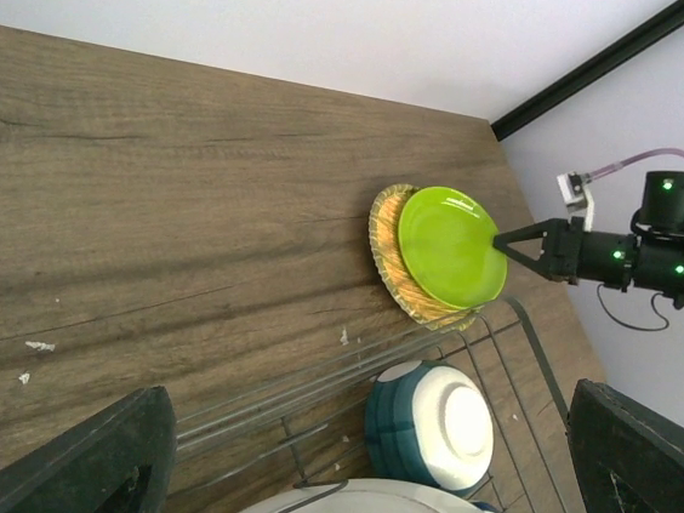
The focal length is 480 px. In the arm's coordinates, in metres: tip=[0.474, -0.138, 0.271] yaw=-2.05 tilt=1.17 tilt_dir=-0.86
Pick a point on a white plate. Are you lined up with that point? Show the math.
White plate: at (370, 502)
Going straight down, the gripper lands at: (68, 504)
Offset right in the picture ≈ 0.146 m
Offset up in the picture ≈ 0.004 m
Picture right, in the arm's axes = (cos(yaw), sin(yaw)) = (cos(-2.05), sin(-2.05)) = (-0.461, -0.887)
Picture up, in the arm's axes = (-sin(yaw), cos(yaw)) = (0.887, -0.461)
Move = offset right · picture right + offset up · picture up = 0.146 · (-0.461, -0.887) + 0.004 · (0.887, -0.461) = (-0.064, -0.131) m
Target = tip + move = (0.474, -0.138) + (-0.064, -0.131) = (0.410, -0.269) m
Length of the move = √((-0.064)² + (-0.131)²) = 0.146 m
Lined up (within 0.02 m)? 0.146 ≥ 0.02, so no
